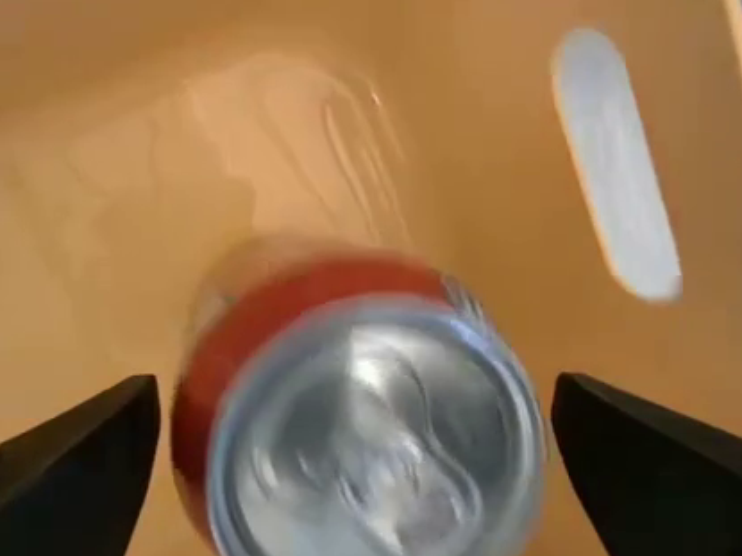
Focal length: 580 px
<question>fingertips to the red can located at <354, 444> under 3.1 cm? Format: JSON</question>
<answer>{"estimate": true}</answer>
